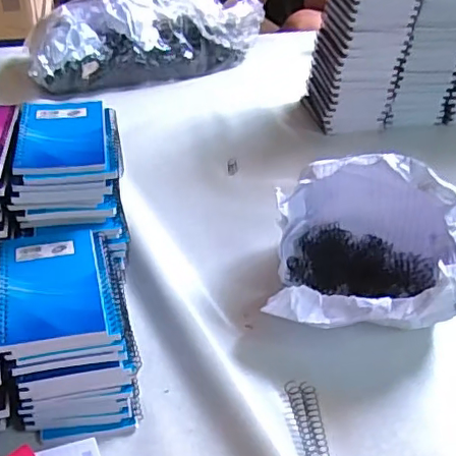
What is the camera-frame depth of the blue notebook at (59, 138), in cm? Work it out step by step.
Opposite edges: (15, 142), (106, 142)
True size across the line of sight ≈ 8.6 cm
Apparent size = 106 - 15 = 91 px
Focal length ≈ 570 px
Distance from the camera = focal length * true size / apparent size = 570 * 8.6 / 91 = 53.9 cm
